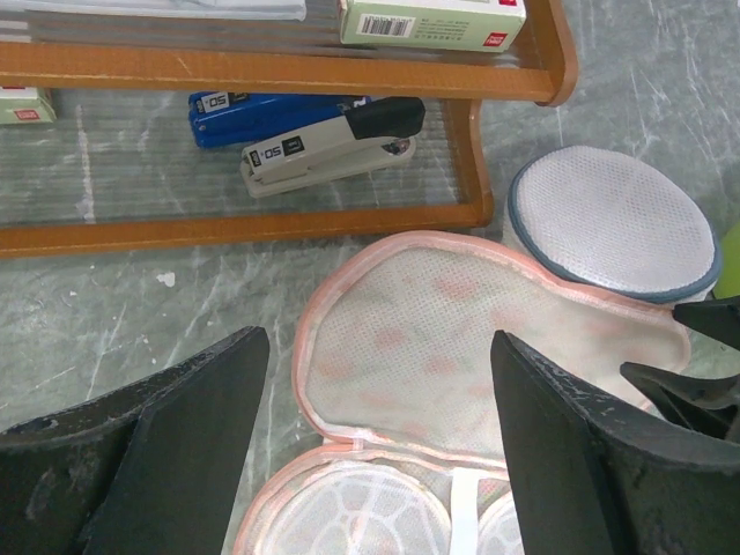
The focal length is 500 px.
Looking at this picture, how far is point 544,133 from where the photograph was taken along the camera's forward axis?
1.700 ft

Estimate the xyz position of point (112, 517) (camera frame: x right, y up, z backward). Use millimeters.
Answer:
(-37, -34, -73)

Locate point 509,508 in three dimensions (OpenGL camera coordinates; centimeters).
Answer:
(11.1, -18.3, -38.6)

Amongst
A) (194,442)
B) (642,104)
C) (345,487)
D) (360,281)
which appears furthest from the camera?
(642,104)

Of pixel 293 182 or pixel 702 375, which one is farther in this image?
pixel 702 375

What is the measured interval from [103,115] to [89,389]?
213 mm

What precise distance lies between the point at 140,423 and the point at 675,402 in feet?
0.994

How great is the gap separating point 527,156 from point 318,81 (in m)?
0.294

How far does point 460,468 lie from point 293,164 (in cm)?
27.2

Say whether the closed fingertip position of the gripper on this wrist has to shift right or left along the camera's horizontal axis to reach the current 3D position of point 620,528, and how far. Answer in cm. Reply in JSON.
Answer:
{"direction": "right", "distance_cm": 3.0}

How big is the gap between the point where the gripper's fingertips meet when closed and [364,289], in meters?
0.183

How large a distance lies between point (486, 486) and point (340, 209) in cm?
25.3

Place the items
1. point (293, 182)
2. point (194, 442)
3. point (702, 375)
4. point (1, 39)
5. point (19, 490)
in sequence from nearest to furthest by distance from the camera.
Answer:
1. point (19, 490)
2. point (194, 442)
3. point (1, 39)
4. point (293, 182)
5. point (702, 375)

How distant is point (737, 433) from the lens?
0.730 ft

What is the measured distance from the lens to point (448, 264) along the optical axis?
0.333 meters

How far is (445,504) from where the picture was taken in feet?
1.249

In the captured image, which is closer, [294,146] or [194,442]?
[194,442]

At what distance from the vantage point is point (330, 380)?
35.6 centimetres

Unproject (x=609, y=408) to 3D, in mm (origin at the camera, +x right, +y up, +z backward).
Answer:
(43, -23, -86)

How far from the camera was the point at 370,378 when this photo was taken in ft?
1.170

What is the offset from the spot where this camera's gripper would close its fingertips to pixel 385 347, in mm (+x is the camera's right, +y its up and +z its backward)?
(9, -30, -195)

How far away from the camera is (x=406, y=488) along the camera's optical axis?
1.218 ft

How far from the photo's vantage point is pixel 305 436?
0.383 meters

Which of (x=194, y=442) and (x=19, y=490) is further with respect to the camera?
(x=194, y=442)

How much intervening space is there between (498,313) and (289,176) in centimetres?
19.4

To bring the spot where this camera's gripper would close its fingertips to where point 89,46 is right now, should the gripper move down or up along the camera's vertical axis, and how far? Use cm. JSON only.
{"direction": "up", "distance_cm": 13.2}

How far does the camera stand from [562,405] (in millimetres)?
87
